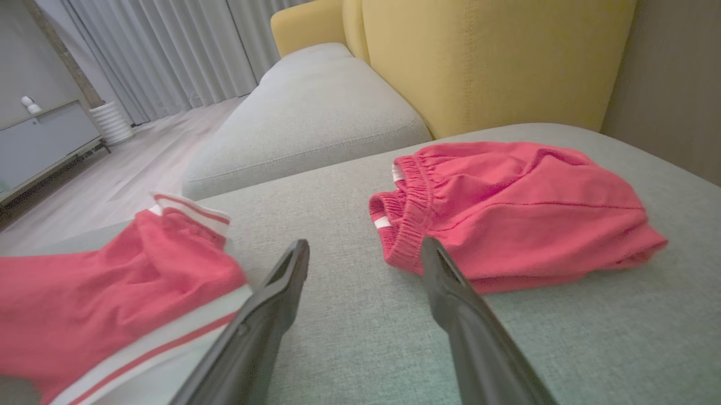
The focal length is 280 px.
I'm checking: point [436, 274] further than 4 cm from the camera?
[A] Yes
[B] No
A
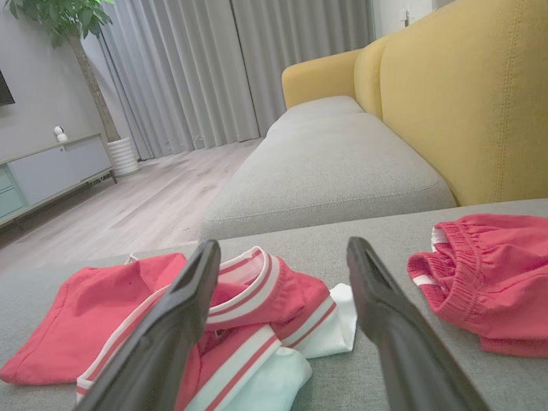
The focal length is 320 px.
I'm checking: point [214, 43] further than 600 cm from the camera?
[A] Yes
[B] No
B
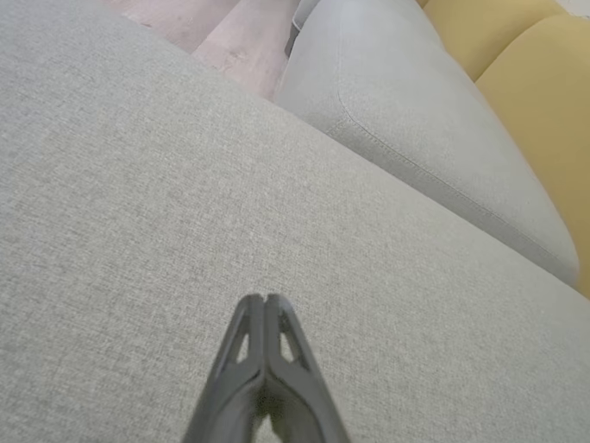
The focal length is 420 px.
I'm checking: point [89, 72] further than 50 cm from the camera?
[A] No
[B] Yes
A
